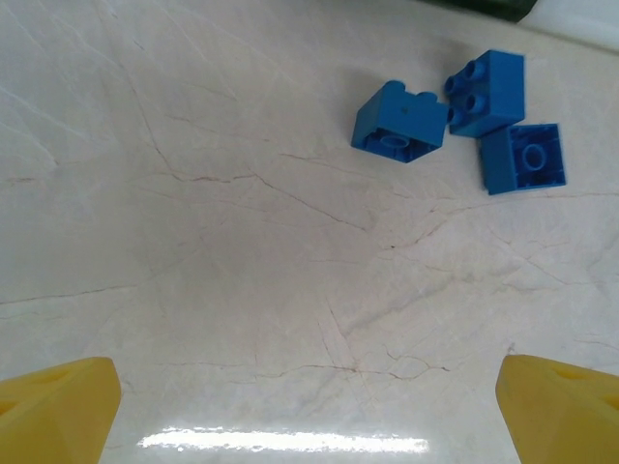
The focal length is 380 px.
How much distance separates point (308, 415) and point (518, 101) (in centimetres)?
17.5

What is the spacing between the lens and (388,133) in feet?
0.549

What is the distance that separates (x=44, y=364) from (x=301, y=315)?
0.107 m

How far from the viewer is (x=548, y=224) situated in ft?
0.698

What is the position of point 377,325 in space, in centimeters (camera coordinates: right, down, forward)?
(3.6, 4.5, 18.5)

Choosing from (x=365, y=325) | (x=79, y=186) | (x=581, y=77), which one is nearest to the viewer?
(x=79, y=186)

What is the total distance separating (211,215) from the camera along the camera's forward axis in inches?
6.67

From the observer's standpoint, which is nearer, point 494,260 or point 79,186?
point 79,186

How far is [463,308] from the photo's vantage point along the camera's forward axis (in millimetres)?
197

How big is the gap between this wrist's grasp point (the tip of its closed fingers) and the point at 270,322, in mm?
82

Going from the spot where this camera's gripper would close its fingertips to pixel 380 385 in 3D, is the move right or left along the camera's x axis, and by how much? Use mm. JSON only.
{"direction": "right", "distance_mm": 36}

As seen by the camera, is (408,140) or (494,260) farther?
(494,260)

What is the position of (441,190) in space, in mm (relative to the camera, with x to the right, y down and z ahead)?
(72, -22, 198)

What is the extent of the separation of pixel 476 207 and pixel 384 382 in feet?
0.338

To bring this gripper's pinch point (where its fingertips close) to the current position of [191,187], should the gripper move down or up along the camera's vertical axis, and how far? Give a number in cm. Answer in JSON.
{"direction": "up", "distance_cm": 5.6}

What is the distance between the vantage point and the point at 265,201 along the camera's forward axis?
176mm

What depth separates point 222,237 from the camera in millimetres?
170

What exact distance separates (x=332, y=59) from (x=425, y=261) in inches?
4.39

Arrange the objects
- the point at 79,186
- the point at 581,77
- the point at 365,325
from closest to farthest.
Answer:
the point at 79,186
the point at 365,325
the point at 581,77

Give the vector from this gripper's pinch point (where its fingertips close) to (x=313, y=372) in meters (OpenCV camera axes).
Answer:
(0.004, 0.030, 0.083)

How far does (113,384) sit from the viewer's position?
0.092 meters

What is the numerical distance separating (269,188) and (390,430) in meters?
0.131

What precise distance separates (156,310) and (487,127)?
0.178 metres

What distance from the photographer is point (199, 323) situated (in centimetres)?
16.5

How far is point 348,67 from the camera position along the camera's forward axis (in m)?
0.189

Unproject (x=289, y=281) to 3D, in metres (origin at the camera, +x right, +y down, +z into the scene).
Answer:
(-0.007, 0.022, 0.176)

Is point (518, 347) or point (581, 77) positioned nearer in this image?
point (518, 347)
